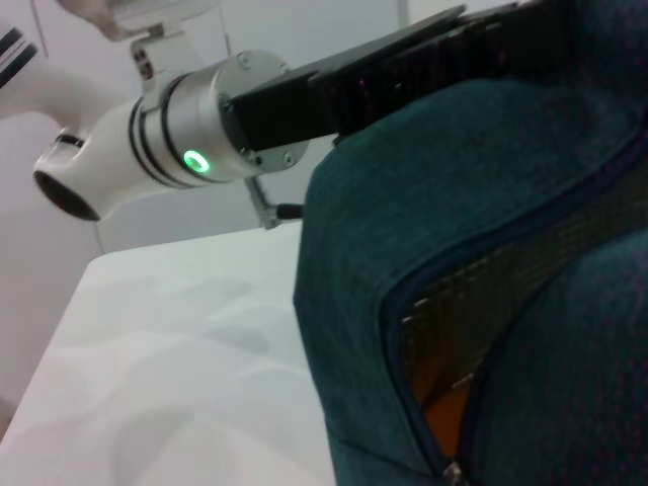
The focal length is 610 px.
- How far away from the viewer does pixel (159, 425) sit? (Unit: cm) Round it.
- Approximately 41 centimetres.
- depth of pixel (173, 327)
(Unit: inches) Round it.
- 20 inches from the camera.
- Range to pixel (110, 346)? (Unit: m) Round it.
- Roughly 0.50 metres.
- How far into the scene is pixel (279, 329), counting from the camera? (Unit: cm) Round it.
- Around 50 centimetres.
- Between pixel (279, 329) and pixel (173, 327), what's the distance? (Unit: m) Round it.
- The distance is about 0.09 metres.
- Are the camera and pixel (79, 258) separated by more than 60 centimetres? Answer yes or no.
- Yes.
